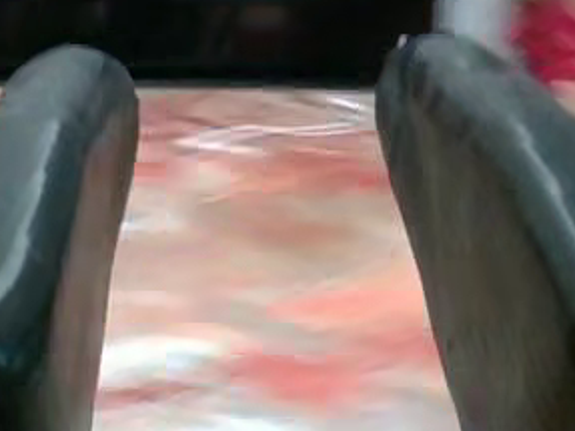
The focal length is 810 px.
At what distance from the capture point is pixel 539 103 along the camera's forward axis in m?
0.075

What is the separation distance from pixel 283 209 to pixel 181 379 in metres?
0.213

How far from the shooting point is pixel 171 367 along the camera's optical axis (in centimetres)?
37.5

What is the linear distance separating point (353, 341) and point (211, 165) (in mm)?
291

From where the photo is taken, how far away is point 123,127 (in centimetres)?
8.7

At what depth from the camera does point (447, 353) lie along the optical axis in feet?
0.288

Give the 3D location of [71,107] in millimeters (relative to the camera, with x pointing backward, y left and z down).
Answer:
(-75, 21, -10)

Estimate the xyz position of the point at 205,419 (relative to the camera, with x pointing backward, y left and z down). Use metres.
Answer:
(-0.341, 0.035, 0.085)

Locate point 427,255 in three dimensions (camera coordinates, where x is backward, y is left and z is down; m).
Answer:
(-0.090, -0.015, 0.004)

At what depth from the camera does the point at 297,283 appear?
459 millimetres

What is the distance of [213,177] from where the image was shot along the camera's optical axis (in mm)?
628

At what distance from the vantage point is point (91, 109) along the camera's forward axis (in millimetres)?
77

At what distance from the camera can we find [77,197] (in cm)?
6.6

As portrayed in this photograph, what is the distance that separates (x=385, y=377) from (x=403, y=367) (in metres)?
0.012

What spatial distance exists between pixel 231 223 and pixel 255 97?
35.9 centimetres

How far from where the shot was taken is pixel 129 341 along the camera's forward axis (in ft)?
1.292
